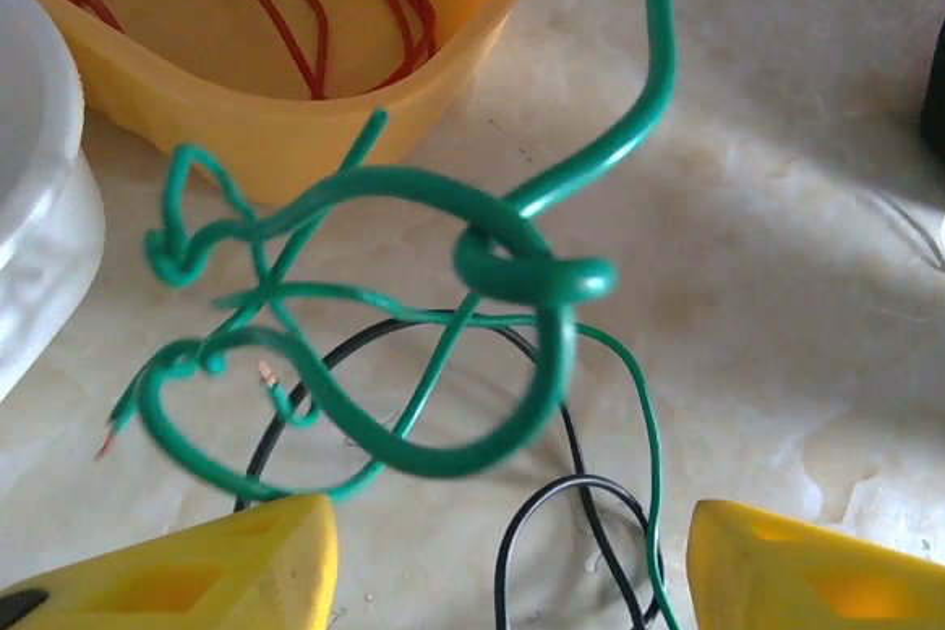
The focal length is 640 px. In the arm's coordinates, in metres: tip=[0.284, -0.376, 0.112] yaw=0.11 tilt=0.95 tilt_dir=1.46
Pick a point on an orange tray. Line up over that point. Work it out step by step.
Orange tray: pixel (185, 81)
Where the gripper would land: (411, 568)
Offset right in the picture: about -0.068 m
Offset up in the picture: about 0.093 m
Picture right, in the arm's axes = (cos(yaw), sin(yaw)) = (cos(0.11), sin(0.11)) = (0.994, 0.110)
Picture up, in the arm's axes = (-sin(yaw), cos(yaw)) = (-0.110, 0.994)
Move = offset right * picture right + offset up * picture up = -0.068 * (0.994, 0.110) + 0.093 * (-0.110, 0.994) = (-0.078, 0.085) m
Target = tip + move = (0.284, -0.376) + (-0.078, 0.085) = (0.206, -0.291) m
Distance to move = sqrt((-0.078)^2 + 0.085^2) = 0.115 m
Lined up before moving (within 0.02 m)? 0.115 >= 0.02, so no
